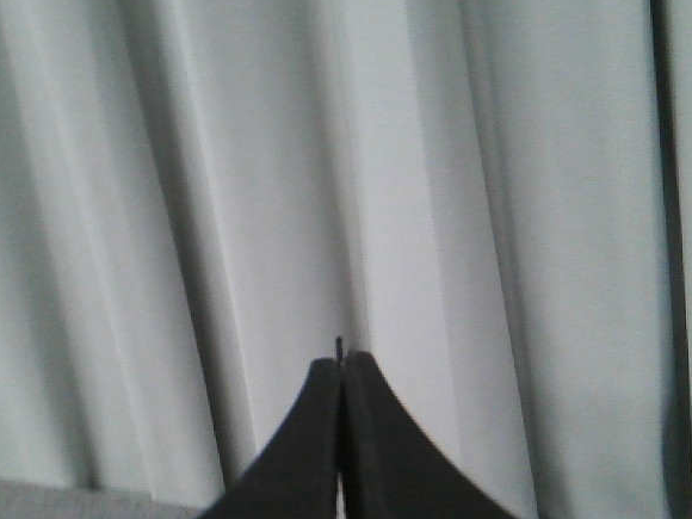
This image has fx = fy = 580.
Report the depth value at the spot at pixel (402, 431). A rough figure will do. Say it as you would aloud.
eighty-four millimetres
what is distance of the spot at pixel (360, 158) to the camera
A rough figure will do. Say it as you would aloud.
four hundred forty-three millimetres
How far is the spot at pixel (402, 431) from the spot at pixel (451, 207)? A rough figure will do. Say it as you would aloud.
three hundred fifty-two millimetres
